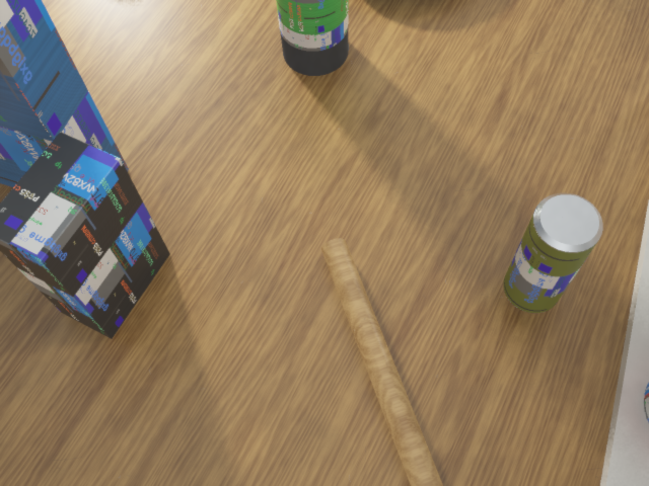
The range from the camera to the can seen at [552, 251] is 21.4 in.
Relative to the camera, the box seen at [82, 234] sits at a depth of 21.3 in.
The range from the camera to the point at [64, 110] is 23.7 in.
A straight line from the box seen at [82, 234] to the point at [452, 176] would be 14.7 in long.
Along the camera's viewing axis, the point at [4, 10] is 19.7 in out.
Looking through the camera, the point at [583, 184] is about 28.1 in away.
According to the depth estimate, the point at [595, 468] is 23.0 in from the camera.
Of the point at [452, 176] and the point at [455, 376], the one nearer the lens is the point at [455, 376].
